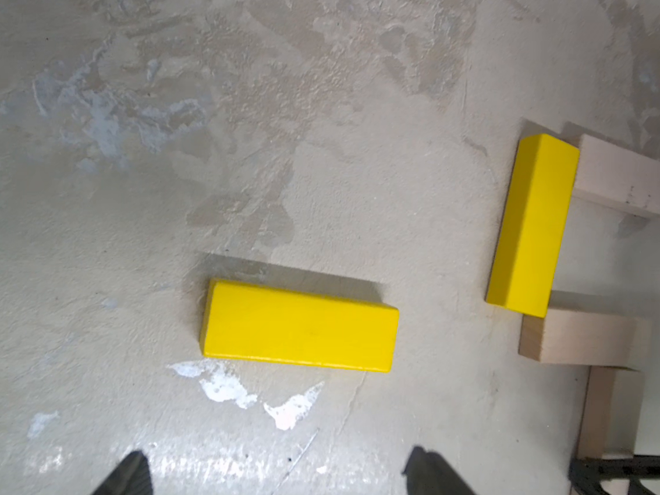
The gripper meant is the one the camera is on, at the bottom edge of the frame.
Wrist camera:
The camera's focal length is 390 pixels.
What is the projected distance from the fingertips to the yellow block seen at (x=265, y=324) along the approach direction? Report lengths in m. 0.076
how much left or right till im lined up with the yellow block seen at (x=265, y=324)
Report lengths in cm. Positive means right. -1.2
